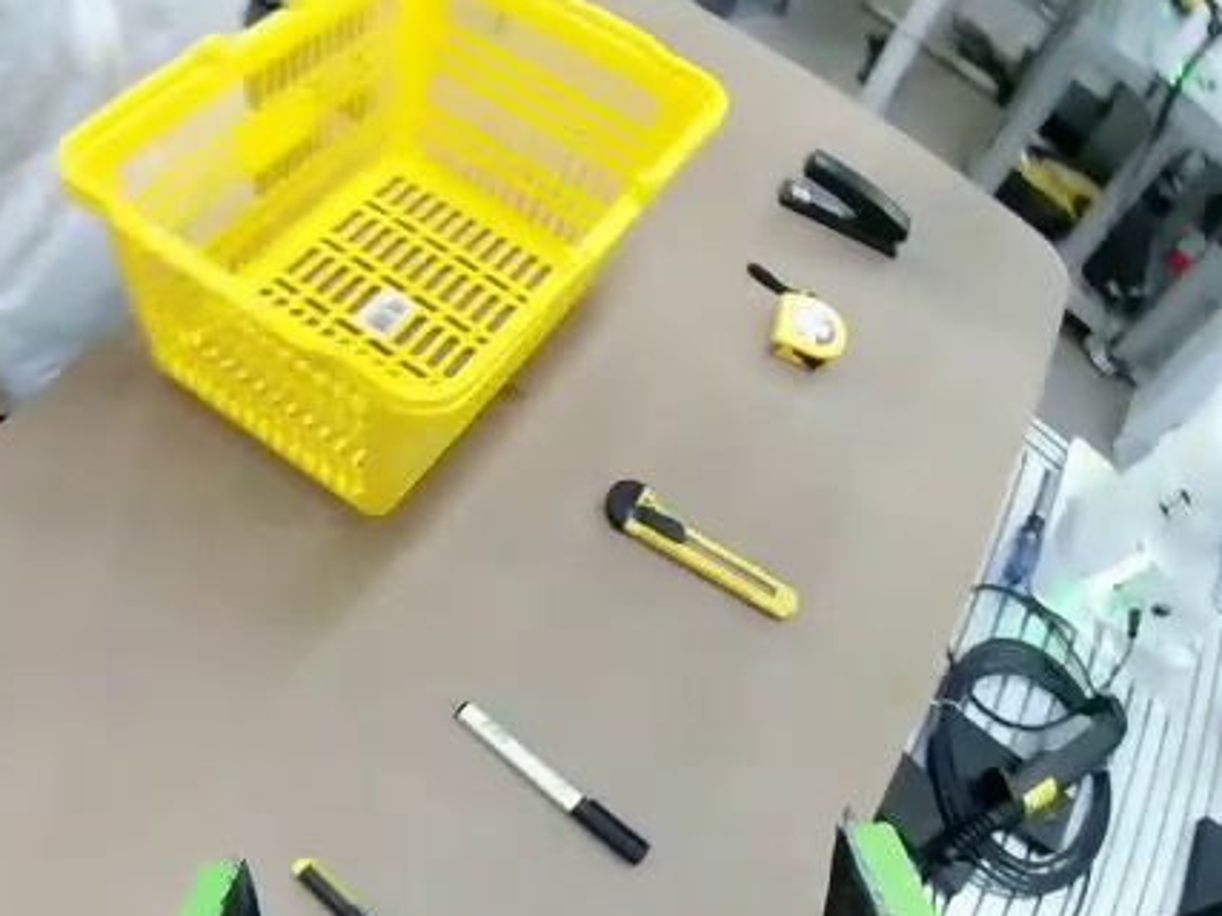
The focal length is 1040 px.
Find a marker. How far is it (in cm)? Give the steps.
Position in the image: (487, 731)
Opposite edges: (459, 708), (641, 856)
Span in the image = sqrt((641 - 459)^2 + (856 - 708)^2) = 235 px
Actual span: about 13.6 cm
Distance = focal length * actual span / span in the image = 1040 * 13.6 / 235 = 60.2 cm
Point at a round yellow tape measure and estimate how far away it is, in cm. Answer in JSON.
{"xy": [805, 324], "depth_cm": 76.1}
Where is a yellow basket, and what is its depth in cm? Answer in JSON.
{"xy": [367, 193], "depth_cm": 75.6}
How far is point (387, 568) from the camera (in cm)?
62.9
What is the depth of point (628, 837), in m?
0.575
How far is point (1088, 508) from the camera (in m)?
0.898
